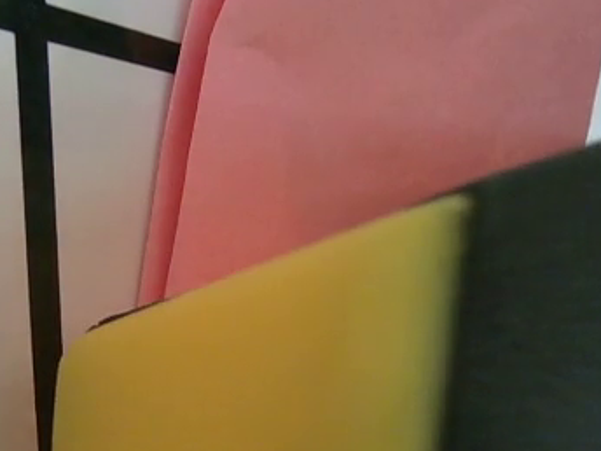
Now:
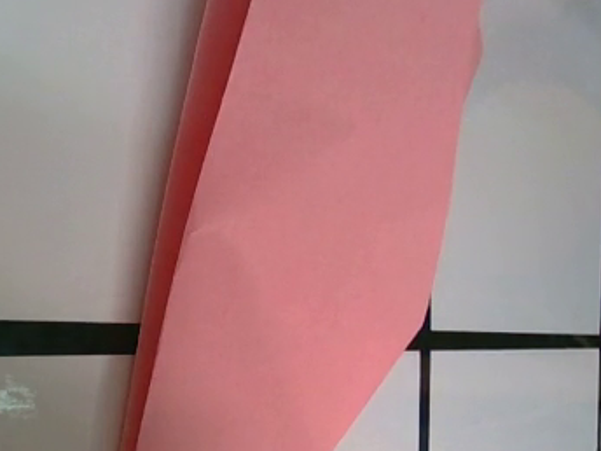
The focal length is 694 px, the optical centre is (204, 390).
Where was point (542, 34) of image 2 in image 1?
out of view
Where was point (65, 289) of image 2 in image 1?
[161, 6]
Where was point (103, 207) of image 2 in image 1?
out of view
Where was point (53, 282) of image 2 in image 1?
out of view
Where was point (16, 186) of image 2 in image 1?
out of view
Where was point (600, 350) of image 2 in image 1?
out of view
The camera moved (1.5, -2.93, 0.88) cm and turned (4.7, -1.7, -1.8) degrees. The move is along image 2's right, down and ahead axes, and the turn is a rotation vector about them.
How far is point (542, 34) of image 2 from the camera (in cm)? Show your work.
Match in image 1: out of view, so can't triangulate
Depth by eye ≈ 16.7 cm
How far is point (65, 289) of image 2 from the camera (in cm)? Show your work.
Match in image 1: (161, 6)
Lens distortion: small
Without the rotation = (161, 6) rotated by (-4.7, 1.7, 1.8) degrees = (194, 77)
Shift in y = 77 - 289 = -212 px
Pixels from centre = 77 - 390 = -313 px
Depth = (focal length × move down - pixels from centre × move ahead) / shift = (694 × (-2.93) - (-313) × 0.88) / (-212) = (-2033.42 - (-275.44)) / (-212) = -1757.98 / (-212) = 8.3 cm
